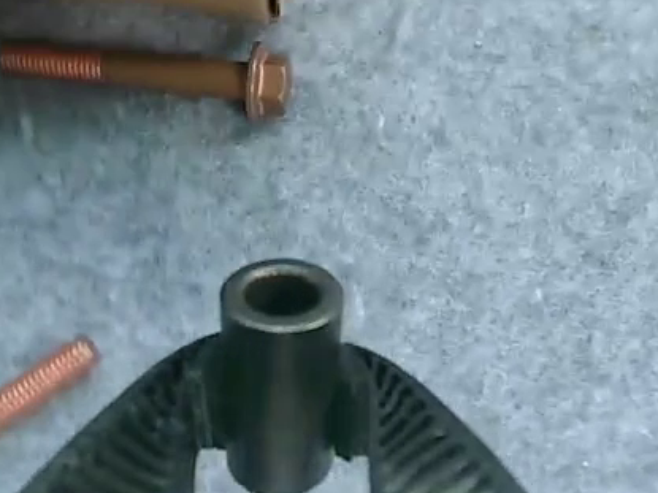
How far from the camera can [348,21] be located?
194 mm

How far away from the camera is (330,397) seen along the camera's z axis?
116 mm

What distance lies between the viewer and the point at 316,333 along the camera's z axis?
107 mm

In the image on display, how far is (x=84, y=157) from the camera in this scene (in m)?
0.195

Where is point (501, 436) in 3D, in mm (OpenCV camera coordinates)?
(45, 50, 188)

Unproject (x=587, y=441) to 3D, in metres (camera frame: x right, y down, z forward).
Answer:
(0.068, 0.051, 0.187)

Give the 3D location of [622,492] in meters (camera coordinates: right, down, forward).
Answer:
(0.077, 0.064, 0.186)

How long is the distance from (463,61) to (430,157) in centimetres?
2.8

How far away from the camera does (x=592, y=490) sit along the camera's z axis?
0.186 m

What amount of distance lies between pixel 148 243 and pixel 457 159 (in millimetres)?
86

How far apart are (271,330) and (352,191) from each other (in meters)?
0.093

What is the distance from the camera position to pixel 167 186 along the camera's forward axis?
0.635 feet

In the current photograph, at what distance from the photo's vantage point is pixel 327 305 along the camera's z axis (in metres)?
0.110

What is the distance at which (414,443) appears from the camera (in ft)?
0.331

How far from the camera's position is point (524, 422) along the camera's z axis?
18.7 cm

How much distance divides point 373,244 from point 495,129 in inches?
1.81

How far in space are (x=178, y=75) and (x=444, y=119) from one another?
0.233 feet

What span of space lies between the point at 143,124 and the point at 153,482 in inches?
4.81
